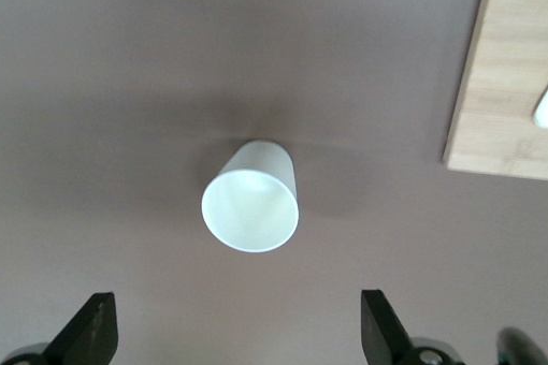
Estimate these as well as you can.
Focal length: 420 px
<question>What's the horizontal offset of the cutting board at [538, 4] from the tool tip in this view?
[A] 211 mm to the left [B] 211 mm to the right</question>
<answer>[B]</answer>
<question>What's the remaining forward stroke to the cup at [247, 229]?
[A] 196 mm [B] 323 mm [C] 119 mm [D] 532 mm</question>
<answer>[A]</answer>
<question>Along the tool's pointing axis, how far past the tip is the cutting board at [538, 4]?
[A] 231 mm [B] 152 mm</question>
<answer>[B]</answer>
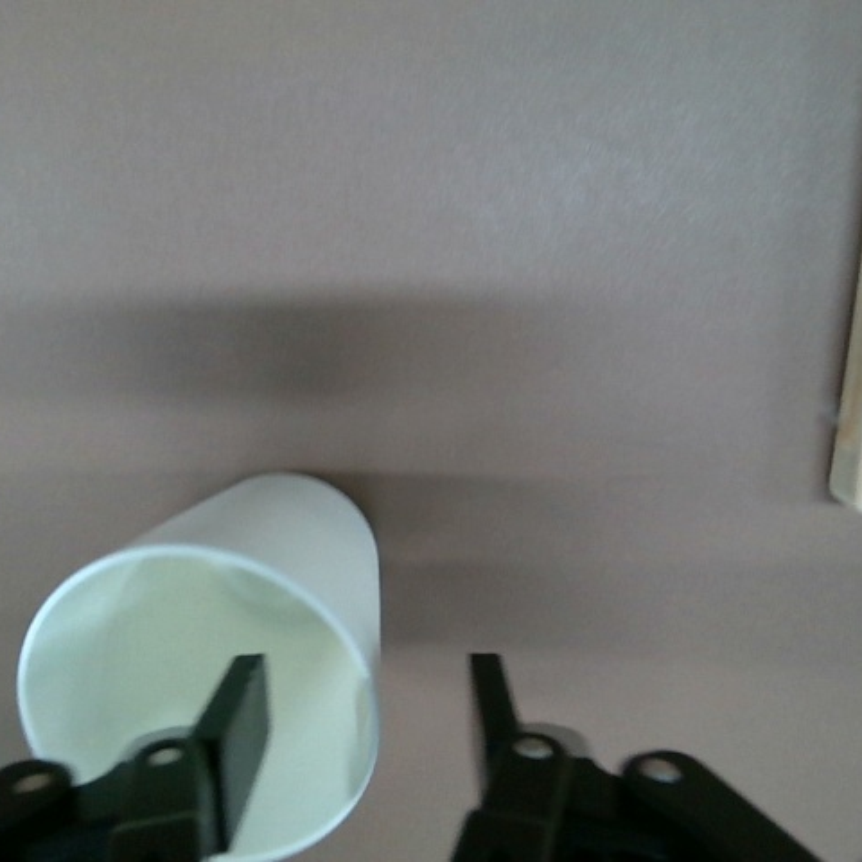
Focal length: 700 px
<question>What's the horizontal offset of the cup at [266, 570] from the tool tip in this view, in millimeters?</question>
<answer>18 mm to the left.</answer>
